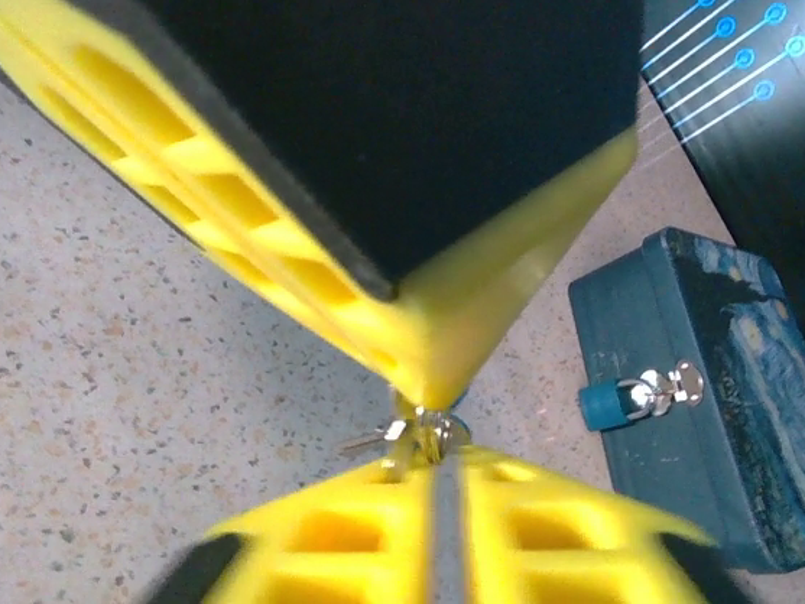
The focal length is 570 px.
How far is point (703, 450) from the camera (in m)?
0.270
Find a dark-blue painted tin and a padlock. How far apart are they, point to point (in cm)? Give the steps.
Dark-blue painted tin: at (739, 402), depth ≈ 28.1 cm
Padlock: at (609, 402), depth ≈ 30.7 cm
Gap across the image ≈ 5.8 cm
Depth gap = 30.7 − 28.1 = 2.6 cm
Total distance = √(gap across the image² + depth gap²) = √(5.8² + 2.6²) = 6.4 cm
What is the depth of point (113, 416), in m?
0.186
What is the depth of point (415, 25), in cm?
4.0
